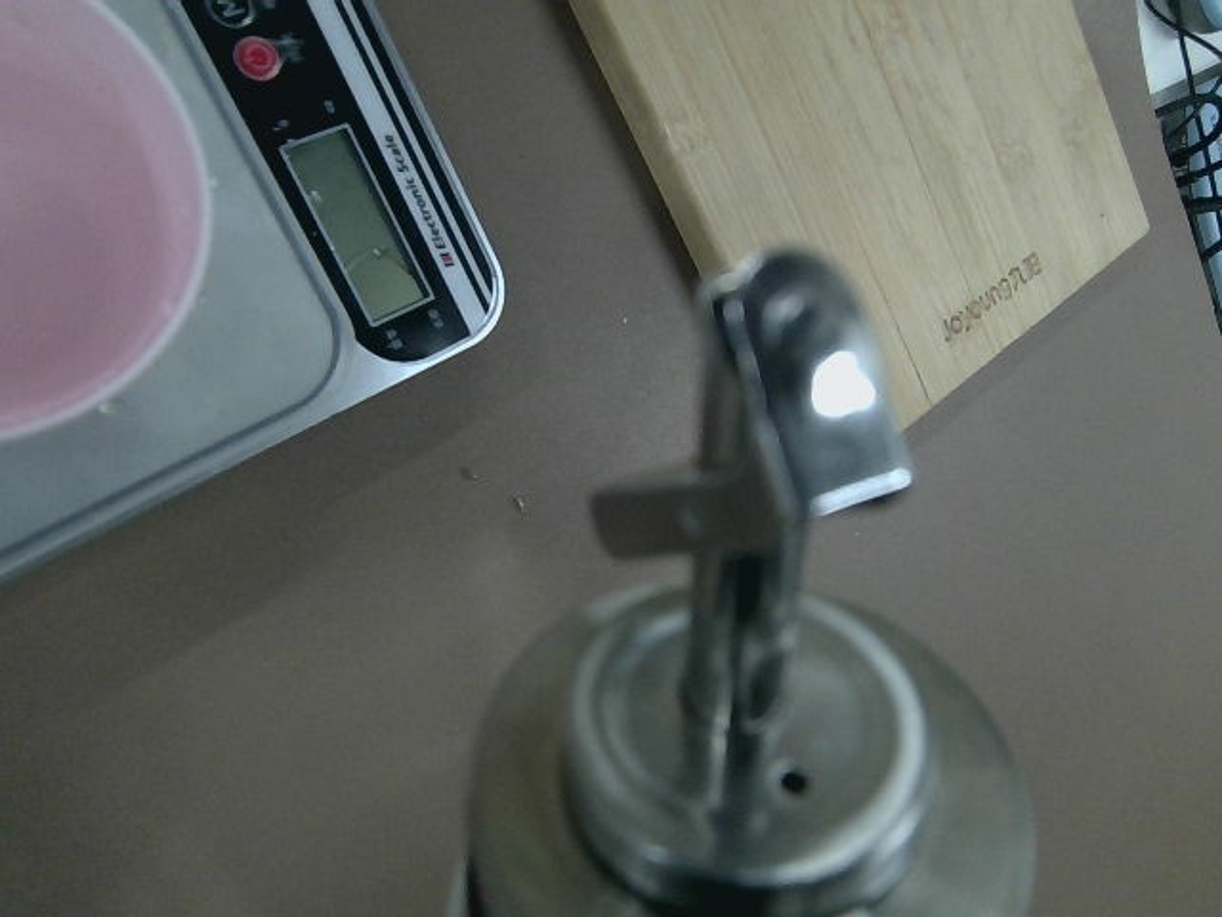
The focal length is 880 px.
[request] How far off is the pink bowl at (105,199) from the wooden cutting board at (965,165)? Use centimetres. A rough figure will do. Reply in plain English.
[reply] Straight line: 32 centimetres.
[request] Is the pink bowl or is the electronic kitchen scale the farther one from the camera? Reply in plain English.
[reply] The farther one is the electronic kitchen scale.
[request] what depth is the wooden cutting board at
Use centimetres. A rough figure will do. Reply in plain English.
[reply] The wooden cutting board sits about 37 centimetres away.
